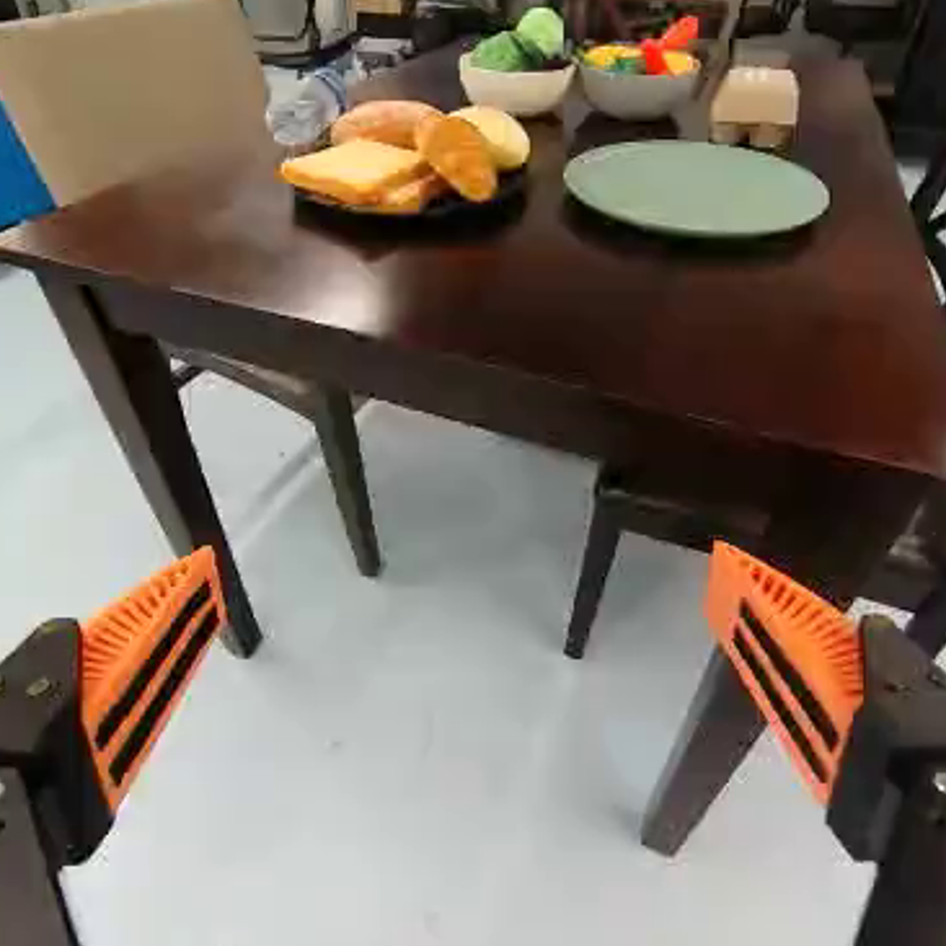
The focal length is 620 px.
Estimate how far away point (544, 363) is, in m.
0.408
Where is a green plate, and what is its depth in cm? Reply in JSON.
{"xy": [693, 189], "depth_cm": 63.2}
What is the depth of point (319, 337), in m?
0.453
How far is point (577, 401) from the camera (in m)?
0.395
